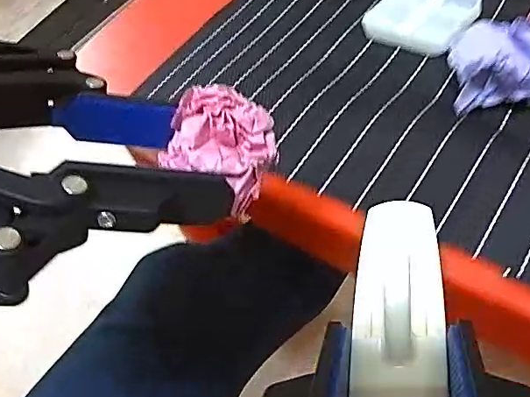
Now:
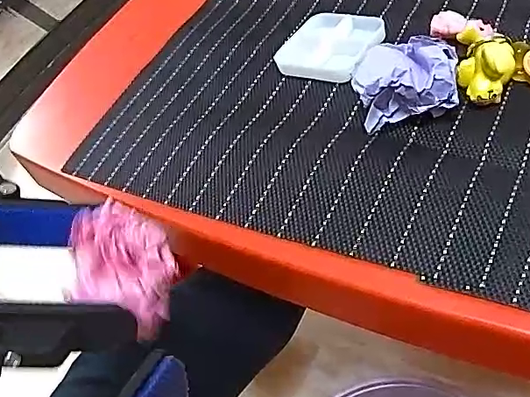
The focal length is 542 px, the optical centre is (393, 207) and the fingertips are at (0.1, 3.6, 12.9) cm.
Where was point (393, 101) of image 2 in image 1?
[489, 83]
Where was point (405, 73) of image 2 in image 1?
[509, 55]
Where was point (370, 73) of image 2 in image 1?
[472, 49]
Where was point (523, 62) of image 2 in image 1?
out of view
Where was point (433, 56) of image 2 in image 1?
out of view
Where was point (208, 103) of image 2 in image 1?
[288, 56]
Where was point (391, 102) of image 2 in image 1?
[487, 83]
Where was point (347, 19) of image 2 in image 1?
out of view
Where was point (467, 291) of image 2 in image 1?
out of view
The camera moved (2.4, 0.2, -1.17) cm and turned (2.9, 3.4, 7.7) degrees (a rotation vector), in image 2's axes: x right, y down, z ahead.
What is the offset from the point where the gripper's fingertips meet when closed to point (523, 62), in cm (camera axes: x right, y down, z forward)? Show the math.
Same point in image 1: out of view, so can't triangulate
Depth by eye ≈ 28.0 cm
Right of the camera ≈ 7.0 cm
Down from the camera ≈ -7.8 cm
From the fingertips = (right, down, depth) - fingertips = (7.0, -7.8, 28.0) - (0.1, 3.6, 12.9) = (6.9, -11.4, 15.1) cm
Between the fingers? no
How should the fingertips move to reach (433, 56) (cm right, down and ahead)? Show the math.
Same point in image 1: out of view, so can't triangulate
Depth by eye ≈ 25.9 cm
Right of the camera ≈ 2.0 cm
Down from the camera ≈ -7.4 cm
From the fingertips = (right, down, depth) - fingertips = (2.0, -7.4, 25.9) - (0.1, 3.6, 12.9) = (1.9, -11.0, 13.0) cm
Between the fingers? no
